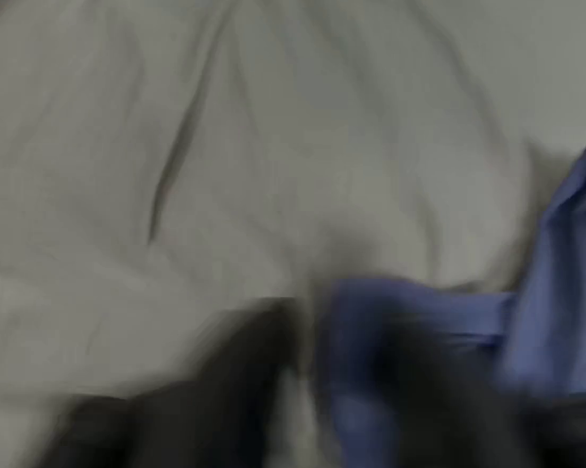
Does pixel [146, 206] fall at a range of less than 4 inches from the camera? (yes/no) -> No
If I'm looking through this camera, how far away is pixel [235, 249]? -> Roughly 6.1 inches
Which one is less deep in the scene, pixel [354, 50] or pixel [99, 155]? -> Pixel [99, 155]
